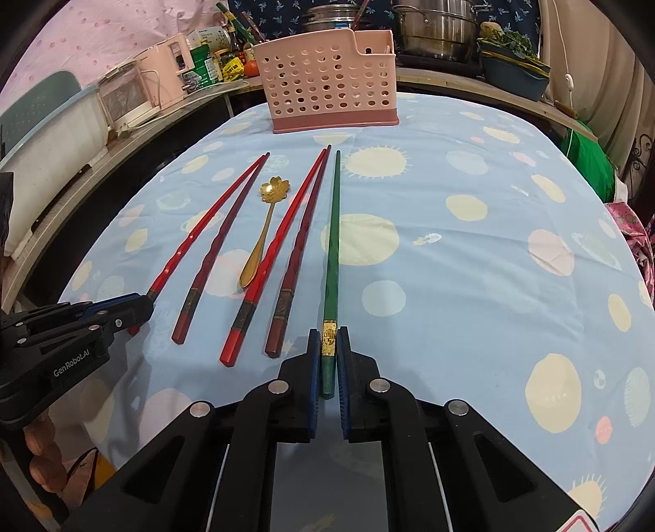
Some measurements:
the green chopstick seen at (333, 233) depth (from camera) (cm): 18
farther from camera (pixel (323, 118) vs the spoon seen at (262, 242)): pixel (323, 118)
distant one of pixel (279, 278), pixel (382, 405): pixel (279, 278)
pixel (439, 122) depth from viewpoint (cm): 30
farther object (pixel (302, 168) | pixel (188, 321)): pixel (302, 168)
